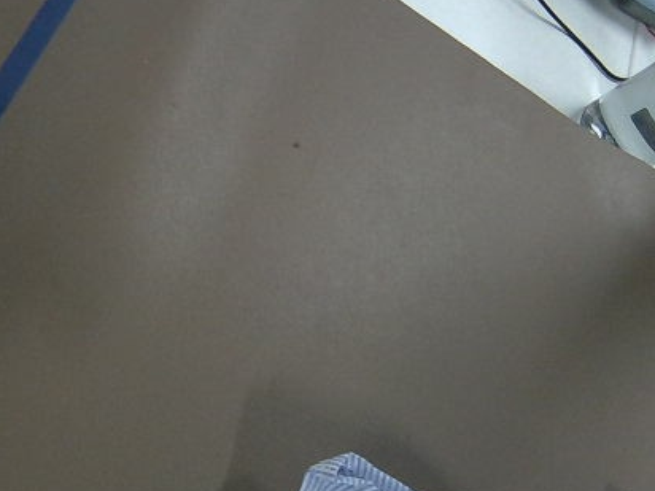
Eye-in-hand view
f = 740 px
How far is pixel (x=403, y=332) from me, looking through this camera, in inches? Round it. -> 14
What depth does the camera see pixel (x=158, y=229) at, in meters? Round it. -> 0.30
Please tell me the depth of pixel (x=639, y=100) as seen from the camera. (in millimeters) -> 585
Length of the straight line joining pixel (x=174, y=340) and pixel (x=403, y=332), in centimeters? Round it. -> 11
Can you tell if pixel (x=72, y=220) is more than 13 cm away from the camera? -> yes
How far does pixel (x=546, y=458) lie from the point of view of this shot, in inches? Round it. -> 14
